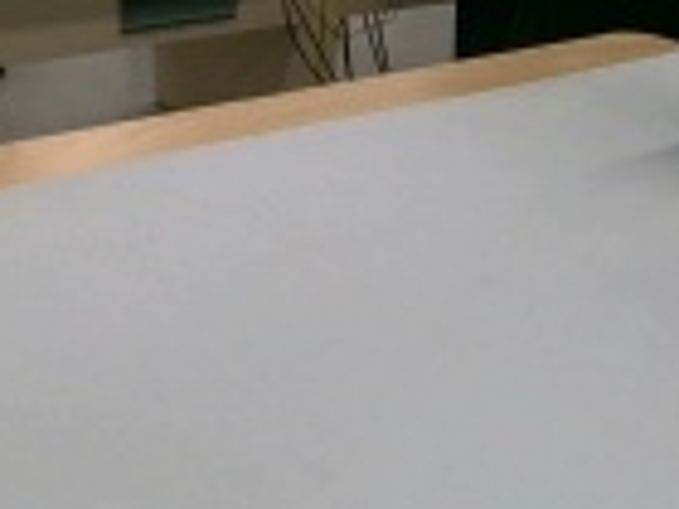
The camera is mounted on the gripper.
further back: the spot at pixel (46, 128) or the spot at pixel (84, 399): The spot at pixel (46, 128)
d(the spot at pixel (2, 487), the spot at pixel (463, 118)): 334 millimetres
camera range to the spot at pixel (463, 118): 539 millimetres
